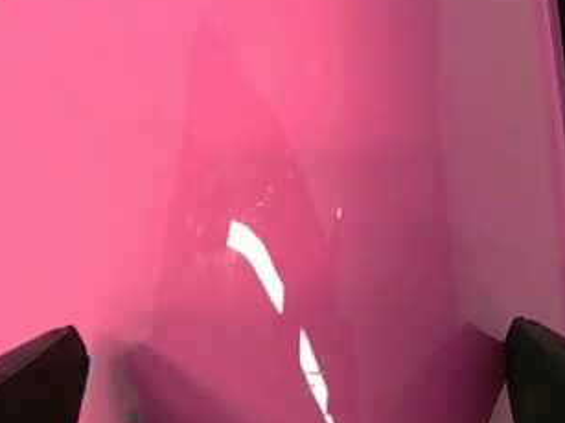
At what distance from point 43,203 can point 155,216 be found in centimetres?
4.3

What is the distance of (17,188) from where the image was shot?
197 millimetres

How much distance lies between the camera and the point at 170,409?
151mm

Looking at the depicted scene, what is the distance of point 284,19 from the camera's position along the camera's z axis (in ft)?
0.49

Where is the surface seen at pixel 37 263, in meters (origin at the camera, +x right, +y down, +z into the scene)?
(-0.062, 0.013, 0.187)

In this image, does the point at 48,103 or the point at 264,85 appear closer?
the point at 264,85

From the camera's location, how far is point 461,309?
13.5 centimetres

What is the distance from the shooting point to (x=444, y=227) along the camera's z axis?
0.448 ft

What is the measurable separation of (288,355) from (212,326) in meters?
0.02

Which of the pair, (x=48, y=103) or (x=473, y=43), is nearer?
(x=473, y=43)

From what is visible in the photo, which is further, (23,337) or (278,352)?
(23,337)

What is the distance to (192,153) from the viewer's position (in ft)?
0.52

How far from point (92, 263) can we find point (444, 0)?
98mm

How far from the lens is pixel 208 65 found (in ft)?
0.52

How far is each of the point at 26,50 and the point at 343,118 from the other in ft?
0.35

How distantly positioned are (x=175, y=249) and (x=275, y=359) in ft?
0.11

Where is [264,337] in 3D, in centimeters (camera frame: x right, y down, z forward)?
(-0.3, 2.4, 13.8)

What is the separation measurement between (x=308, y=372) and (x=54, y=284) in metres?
0.08

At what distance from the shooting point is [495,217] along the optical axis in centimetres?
14.3

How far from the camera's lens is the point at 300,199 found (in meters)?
0.14

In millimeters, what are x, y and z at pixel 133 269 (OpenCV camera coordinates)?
(-33, 13, 163)
